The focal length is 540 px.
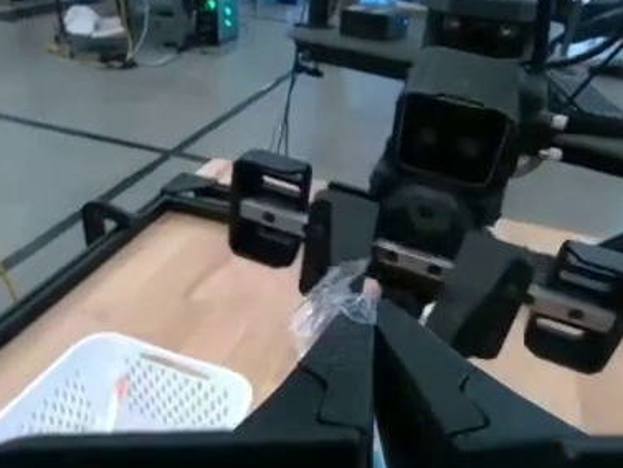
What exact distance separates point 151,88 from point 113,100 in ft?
1.126

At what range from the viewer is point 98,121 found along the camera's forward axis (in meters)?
3.314

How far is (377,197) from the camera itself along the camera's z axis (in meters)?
0.249

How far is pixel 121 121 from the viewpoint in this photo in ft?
10.954

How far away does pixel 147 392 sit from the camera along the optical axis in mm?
428

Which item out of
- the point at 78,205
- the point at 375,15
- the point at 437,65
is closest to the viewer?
the point at 437,65

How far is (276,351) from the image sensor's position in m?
0.531

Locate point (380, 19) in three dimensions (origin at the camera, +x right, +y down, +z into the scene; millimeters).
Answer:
(138, -429, 1056)

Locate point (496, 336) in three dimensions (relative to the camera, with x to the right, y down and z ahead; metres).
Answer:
(0.076, 0.042, 0.219)

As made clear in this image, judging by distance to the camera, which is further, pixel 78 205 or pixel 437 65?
pixel 78 205

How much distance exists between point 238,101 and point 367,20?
2.797 metres

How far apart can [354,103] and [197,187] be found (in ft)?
10.300

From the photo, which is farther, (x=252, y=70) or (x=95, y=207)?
(x=252, y=70)

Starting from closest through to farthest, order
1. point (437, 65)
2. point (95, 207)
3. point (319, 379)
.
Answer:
point (319, 379)
point (437, 65)
point (95, 207)

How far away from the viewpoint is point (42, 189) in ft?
8.356

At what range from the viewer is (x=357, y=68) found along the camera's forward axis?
1.101 meters

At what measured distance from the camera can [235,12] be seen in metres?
5.073

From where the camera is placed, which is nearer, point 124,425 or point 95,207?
point 124,425

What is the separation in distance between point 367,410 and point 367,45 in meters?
1.090

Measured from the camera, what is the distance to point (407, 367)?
0.250 ft

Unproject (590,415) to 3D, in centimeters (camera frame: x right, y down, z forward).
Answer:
(25.3, 16.4, 48.1)

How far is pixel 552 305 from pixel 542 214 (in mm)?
2445

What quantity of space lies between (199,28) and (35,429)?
5147mm
